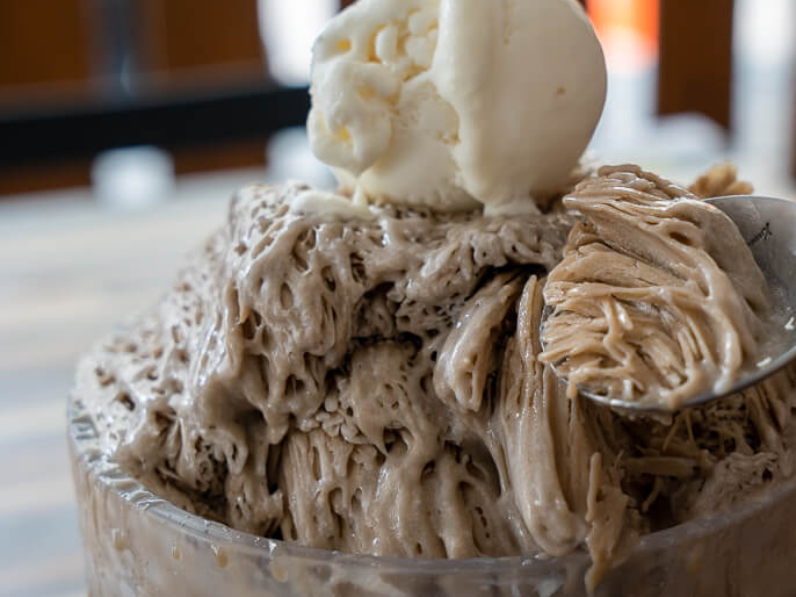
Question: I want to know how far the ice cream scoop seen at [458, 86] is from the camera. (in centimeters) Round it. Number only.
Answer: 30

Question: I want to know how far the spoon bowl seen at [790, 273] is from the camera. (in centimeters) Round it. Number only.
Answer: 29

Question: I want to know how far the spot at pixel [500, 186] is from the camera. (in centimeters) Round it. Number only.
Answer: 30

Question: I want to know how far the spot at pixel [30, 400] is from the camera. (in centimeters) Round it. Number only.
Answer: 41

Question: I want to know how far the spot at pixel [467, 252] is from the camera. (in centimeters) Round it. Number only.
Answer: 29

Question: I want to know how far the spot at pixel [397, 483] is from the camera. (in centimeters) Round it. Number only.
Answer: 28

